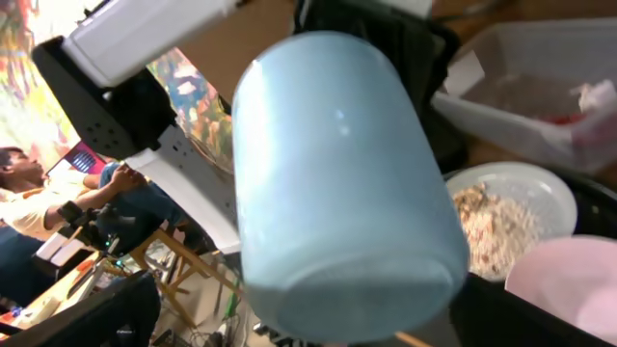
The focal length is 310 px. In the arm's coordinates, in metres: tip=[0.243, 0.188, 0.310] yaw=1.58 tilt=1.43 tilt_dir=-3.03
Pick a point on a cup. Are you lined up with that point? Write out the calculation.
Cup: at (336, 183)
Going straight down, the gripper lands at: (305, 287)
Gap right in the image ≈ 0.028 m
Gap up in the image ≈ 0.001 m
Image right, in the arm's axes = (cos(yaw), sin(yaw)) = (cos(1.58), sin(1.58)) = (-0.009, 1.000)
Image up, in the arm's axes = (-sin(yaw), cos(yaw)) = (-1.000, -0.009)
Move = gap right * image right + gap up * image up = 0.028 * (-0.009, 1.000) + 0.001 * (-1.000, -0.009) = (-0.001, 0.028) m
Goal = tip + move = (0.243, 0.188) + (-0.001, 0.028) = (0.242, 0.216) m
Length of the move = sqrt((-0.001)^2 + 0.028^2) = 0.028 m
Lined up (within 0.02 m)? 0.028 >= 0.02, so no
